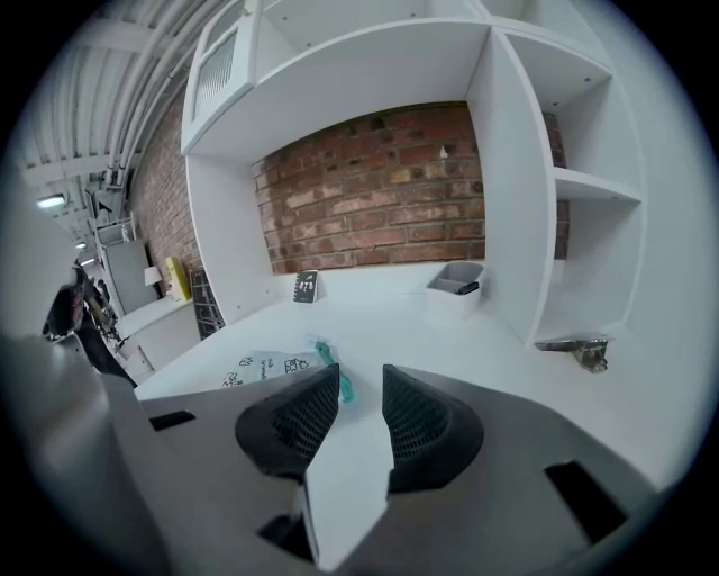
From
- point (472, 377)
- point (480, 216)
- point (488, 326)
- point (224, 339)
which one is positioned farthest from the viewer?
point (480, 216)

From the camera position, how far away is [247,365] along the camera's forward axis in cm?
26.1

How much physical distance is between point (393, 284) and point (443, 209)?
261 mm

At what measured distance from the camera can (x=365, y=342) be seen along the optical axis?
0.950 feet

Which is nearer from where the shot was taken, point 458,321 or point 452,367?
point 452,367

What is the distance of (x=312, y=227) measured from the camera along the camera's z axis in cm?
56.8

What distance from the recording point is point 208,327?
2.768ft

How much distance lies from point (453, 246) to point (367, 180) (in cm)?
32.6

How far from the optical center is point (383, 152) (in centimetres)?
42.1

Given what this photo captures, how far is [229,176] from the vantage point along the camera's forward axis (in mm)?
402

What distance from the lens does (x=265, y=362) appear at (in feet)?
0.863

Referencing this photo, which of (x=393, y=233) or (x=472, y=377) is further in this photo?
(x=393, y=233)

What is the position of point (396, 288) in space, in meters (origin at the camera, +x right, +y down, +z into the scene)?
(0.101, 0.010, 0.461)

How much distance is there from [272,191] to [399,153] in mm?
474

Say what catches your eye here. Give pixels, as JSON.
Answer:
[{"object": "teal-green zipper strip", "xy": [328, 360]}]

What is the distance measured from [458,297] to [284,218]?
2.028 feet

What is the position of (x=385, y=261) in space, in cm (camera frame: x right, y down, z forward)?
(8.5, -7.6, 53.7)

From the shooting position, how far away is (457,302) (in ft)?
0.945
